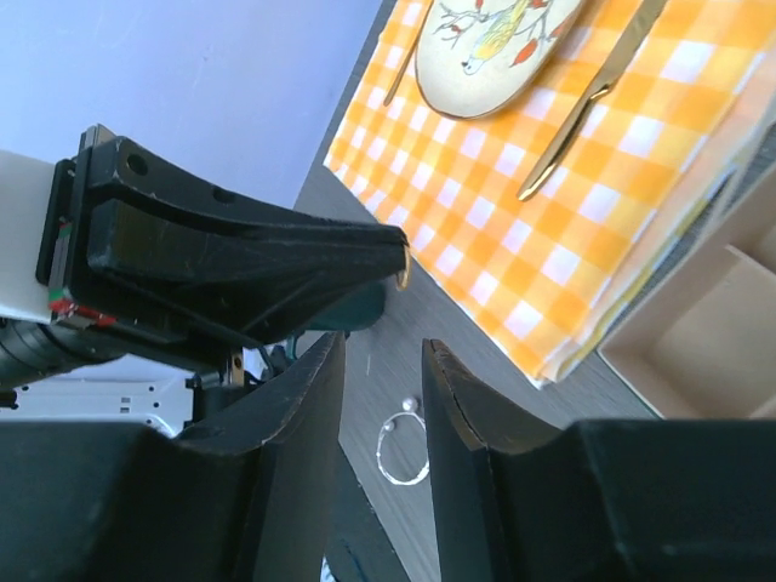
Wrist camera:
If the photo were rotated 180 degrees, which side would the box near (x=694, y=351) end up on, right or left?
Left
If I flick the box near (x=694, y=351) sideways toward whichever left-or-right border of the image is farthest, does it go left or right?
Left
